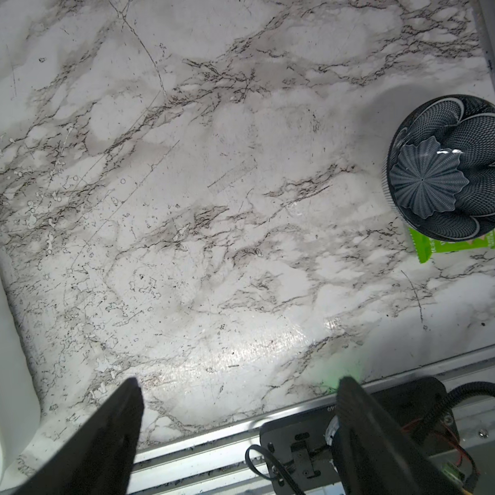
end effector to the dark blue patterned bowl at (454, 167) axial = 0.21 metres.
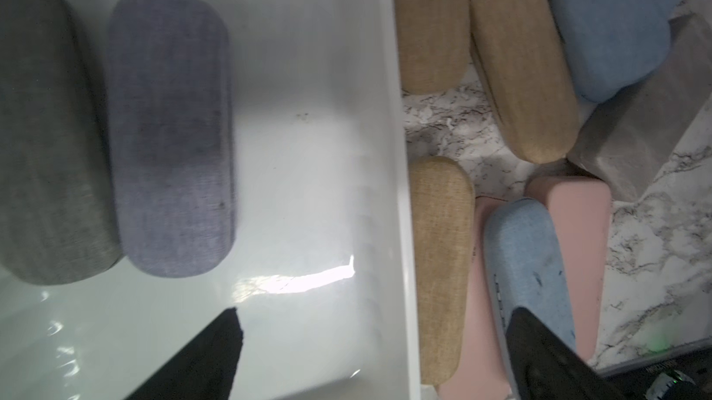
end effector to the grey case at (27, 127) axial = 0.08 metres.
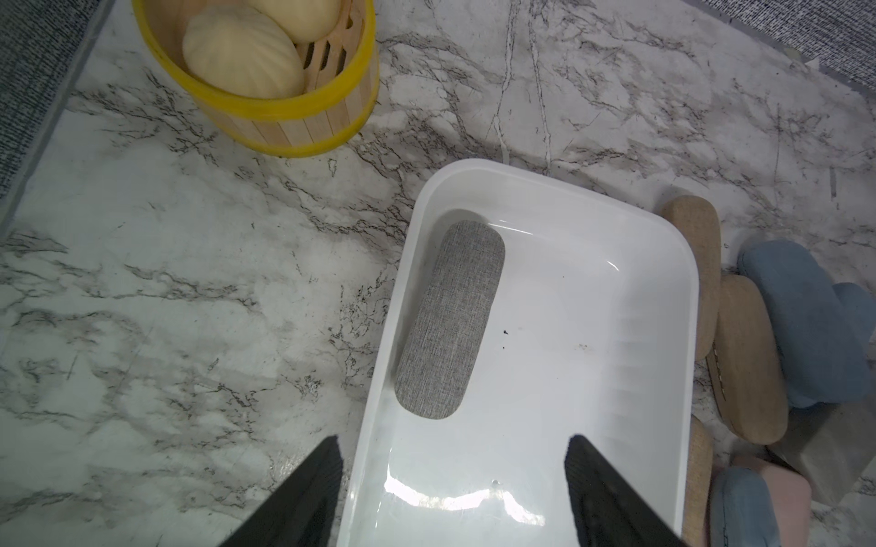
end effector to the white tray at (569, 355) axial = 0.17 metres.
